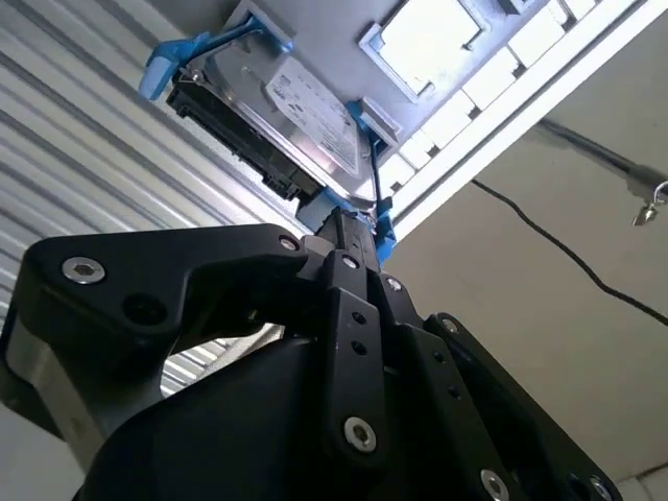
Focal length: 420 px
Input: I'd like the distance from the camera to the spot at [142, 36]. (in inches)
Output: 10.9
Input: How far back from the lens is the spot at [124, 223] (inches)?
Output: 13.9
Input: For the log: distance between the spot at [124, 223] and the spot at [622, 86] (inches)?
Output: 48.8
Input: how far between the spot at [88, 315] and the spot at [321, 125]
(in inches)
Output: 6.5
